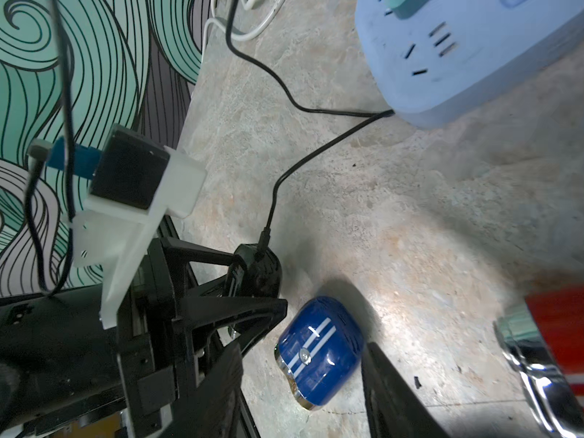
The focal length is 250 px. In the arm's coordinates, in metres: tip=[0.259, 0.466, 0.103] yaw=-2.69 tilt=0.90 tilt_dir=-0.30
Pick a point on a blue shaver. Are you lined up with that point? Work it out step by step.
Blue shaver: pixel (319, 349)
Spot straight below the gripper: (391, 311)
Gap right in the image ≈ -0.041 m
Gap up in the image ≈ -0.027 m
Image right, in the arm's axes = (cos(yaw), sin(yaw)) = (cos(-2.69), sin(-2.69)) = (-0.900, -0.436)
Image up, in the arm's axes = (-sin(yaw), cos(yaw)) = (0.436, -0.900)
Move = gap right × image right + gap up × image up = -0.041 × (-0.900, -0.436) + (-0.027) × (0.436, -0.900) = (0.025, 0.042) m
Goal = tip + move = (0.259, 0.466) + (0.025, 0.042) = (0.284, 0.508) m
Length of the move = √(0.025² + 0.042²) = 0.049 m
Lined up (within 0.02 m)? 0.049 ≥ 0.02, so no
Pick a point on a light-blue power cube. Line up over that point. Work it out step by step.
Light-blue power cube: pixel (472, 57)
Spot straight below the gripper: (391, 311)
Gap right in the image ≈ 0.054 m
Gap up in the image ≈ 0.119 m
Image right, in the arm's axes = (cos(yaw), sin(yaw)) = (cos(-2.69), sin(-2.69)) = (-0.900, -0.436)
Image up, in the arm's axes = (-sin(yaw), cos(yaw)) = (0.436, -0.900)
Move = gap right × image right + gap up × image up = 0.054 × (-0.900, -0.436) + 0.119 × (0.436, -0.900) = (0.003, -0.131) m
Goal = tip + move = (0.259, 0.466) + (0.003, -0.131) = (0.262, 0.335) m
Length of the move = √(0.003² + (-0.131)²) = 0.131 m
Lined up already (within 0.02 m)? 0.131 ≥ 0.02, so no
